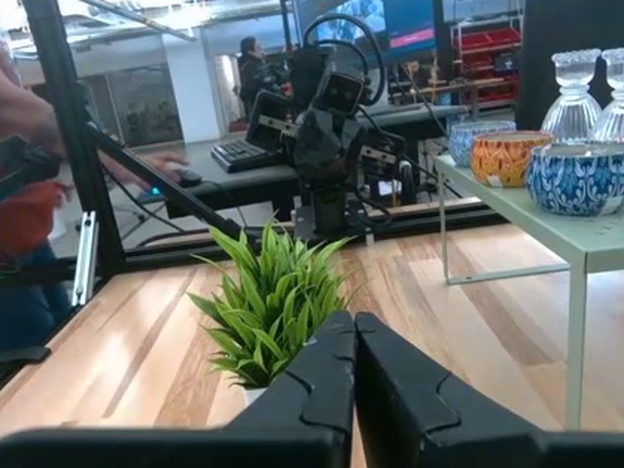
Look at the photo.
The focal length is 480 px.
How far is pixel (393,224) from me, looking through this camera in m? 0.793 m.
From this vantage point, how far off is pixel (602,321) in m? 0.463 m.
Tell me how far into the scene pixel (323,355) sits, measured from the camera. Use m. 0.079 m.
How far does the camera sit from pixel (236,392) in m? 0.423 m.
Would you say pixel (107,9) lies more than 7 m from where the camera is? No.
What's the straight distance from pixel (323,355) over to pixel (236,392) in m? 0.370 m.
